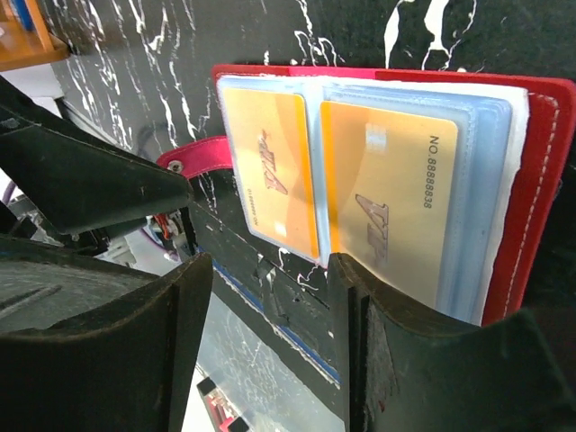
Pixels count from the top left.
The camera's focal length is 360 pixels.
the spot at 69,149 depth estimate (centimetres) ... 15.3
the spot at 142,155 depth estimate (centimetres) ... 36.8
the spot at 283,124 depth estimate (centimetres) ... 15.7
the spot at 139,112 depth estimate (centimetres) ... 31.7
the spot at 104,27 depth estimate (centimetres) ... 29.1
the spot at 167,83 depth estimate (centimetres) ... 24.8
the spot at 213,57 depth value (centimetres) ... 19.2
